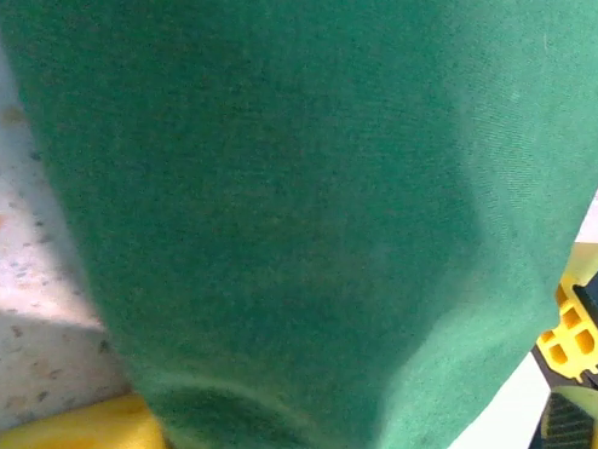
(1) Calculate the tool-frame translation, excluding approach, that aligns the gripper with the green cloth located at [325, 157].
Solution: 0.9cm left and 4.8cm up
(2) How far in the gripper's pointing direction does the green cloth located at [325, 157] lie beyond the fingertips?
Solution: roughly 1.1cm
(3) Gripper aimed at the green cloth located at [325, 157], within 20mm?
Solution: nope
